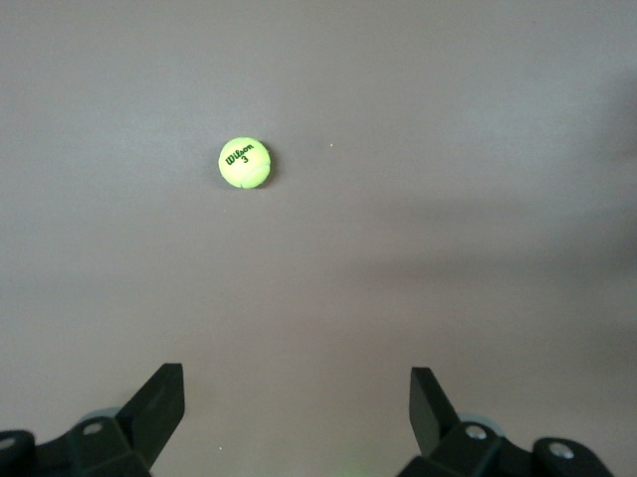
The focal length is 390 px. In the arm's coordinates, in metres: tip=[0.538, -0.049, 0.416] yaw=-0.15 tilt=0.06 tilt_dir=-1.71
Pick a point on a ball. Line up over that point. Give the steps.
Ball: pixel (244, 158)
Where the gripper would land: (314, 242)
Error right in the image ≈ -0.086 m
Error up in the image ≈ 0.121 m
Image right, in the arm's axes = (cos(yaw), sin(yaw)) = (cos(-0.15), sin(-0.15)) = (0.989, -0.149)
Image up, in the arm's axes = (-sin(yaw), cos(yaw)) = (0.149, 0.989)
Move = error right × image right + error up × image up = -0.086 × (0.989, -0.149) + 0.121 × (0.149, 0.989) = (-0.067, 0.132) m
Goal = tip + move = (0.538, -0.049) + (-0.067, 0.132) = (0.471, 0.083) m
Distance to move = √((-0.067)² + 0.132²) = 0.148 m
Lined up already (within 0.02 m)? 0.148 ≥ 0.02, so no
